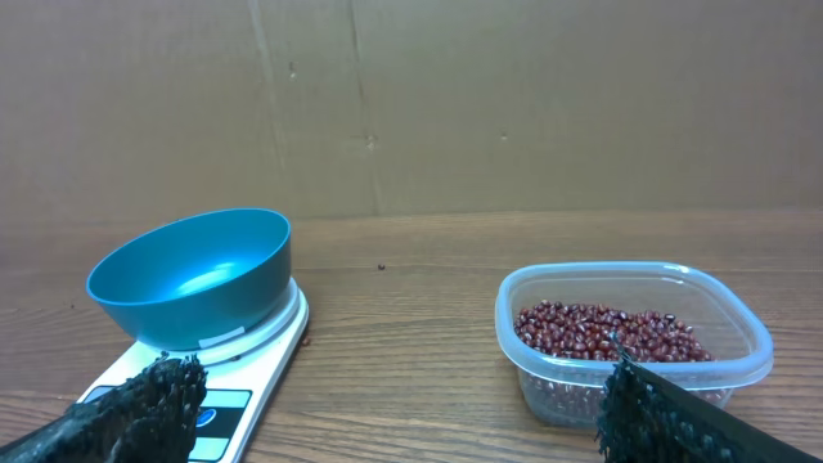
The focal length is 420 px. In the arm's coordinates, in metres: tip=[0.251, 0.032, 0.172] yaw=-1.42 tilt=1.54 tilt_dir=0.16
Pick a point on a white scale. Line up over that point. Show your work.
White scale: pixel (244, 362)
Going straight down, the gripper lands: below the image
Offset right in the image ≈ -0.153 m
Offset up in the image ≈ 0.190 m
Image right, in the arm's axes = (cos(yaw), sin(yaw)) = (cos(-1.42), sin(-1.42)) = (0.150, -0.989)
Image up, in the arm's axes = (-sin(yaw), cos(yaw)) = (0.989, 0.150)
Move = offset right · image right + offset up · image up = -0.153 · (0.150, -0.989) + 0.190 · (0.989, 0.150) = (0.165, 0.180) m
New position = tip + move = (0.251, 0.032) + (0.165, 0.180) = (0.416, 0.212) m
Length of the move = √(0.165² + 0.180²) = 0.244 m
Already lined up (within 0.02 m)? 0.244 ≥ 0.02, so no
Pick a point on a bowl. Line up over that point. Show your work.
Bowl: pixel (175, 310)
Going straight down, the gripper lands: below the image
Offset right in the image ≈ -0.179 m
Offset up in the image ≈ 0.172 m
Image right, in the arm's axes = (cos(yaw), sin(yaw)) = (cos(-1.42), sin(-1.42)) = (0.150, -0.989)
Image up, in the arm's axes = (-sin(yaw), cos(yaw)) = (0.989, 0.150)
Move = offset right · image right + offset up · image up = -0.179 · (0.150, -0.989) + 0.172 · (0.989, 0.150) = (0.143, 0.203) m
New position = tip + move = (0.251, 0.032) + (0.143, 0.203) = (0.394, 0.235) m
Length of the move = √(0.143² + 0.203²) = 0.248 m
Already lined up (within 0.02 m)? 0.248 ≥ 0.02, so no
